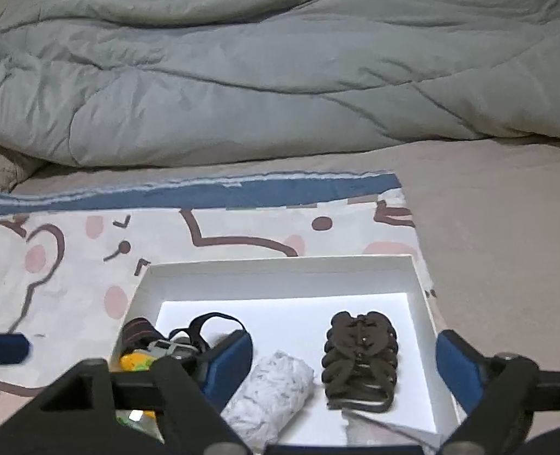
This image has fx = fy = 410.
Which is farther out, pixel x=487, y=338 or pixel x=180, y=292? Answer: Pixel x=180, y=292
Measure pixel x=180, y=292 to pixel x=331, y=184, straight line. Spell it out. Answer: Twenty-seven centimetres
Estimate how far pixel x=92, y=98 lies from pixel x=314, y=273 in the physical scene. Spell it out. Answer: Fifty-six centimetres
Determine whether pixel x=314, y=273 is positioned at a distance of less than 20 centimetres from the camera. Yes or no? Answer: No
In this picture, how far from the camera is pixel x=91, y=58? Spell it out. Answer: Seventy-two centimetres
